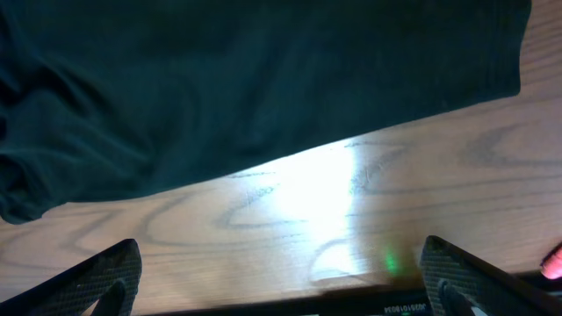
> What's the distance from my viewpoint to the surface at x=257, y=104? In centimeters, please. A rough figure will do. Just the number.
20
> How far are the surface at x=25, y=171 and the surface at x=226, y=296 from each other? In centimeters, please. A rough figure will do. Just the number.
26
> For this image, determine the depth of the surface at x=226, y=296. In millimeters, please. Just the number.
367
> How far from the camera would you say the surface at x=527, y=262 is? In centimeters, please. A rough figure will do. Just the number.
30
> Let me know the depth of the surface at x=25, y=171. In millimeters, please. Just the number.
238
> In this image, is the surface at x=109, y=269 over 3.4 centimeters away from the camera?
yep
